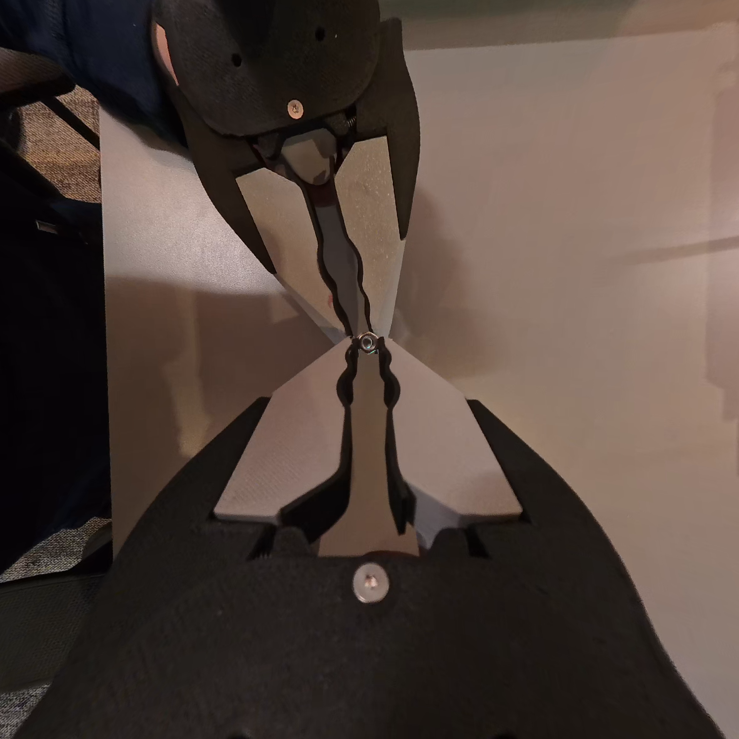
Which has the larger distance to the camera, point (498, 350) or the nut at (366, 343)?
=> Point (498, 350)
I'd like to know the distance between the nut at (366, 343) and point (286, 734).
=> Approx. 13.2cm
Along the viewing direction, how far away is point (649, 490)?
=> Approx. 22.9cm
If I drew a straight line from point (498, 350) to point (316, 387), how long would it be?
=> Approx. 17.2cm
Find the depth of point (284, 264).
=> Approx. 14.6cm
